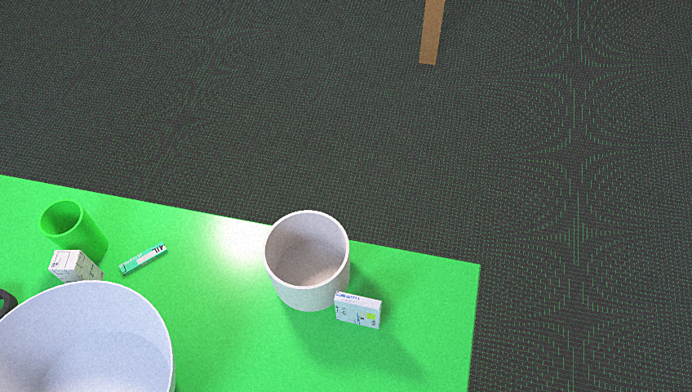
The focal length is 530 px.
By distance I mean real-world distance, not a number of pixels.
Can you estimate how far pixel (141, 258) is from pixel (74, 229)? 99 millimeters
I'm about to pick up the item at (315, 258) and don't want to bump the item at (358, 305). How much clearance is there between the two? 11 millimeters
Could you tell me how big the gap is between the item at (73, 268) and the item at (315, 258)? 233 millimeters
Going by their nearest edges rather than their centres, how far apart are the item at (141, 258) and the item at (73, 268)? 21 millimeters
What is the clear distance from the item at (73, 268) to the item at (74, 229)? 11 millimeters
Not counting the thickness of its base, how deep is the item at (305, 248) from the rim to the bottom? 74 millimeters
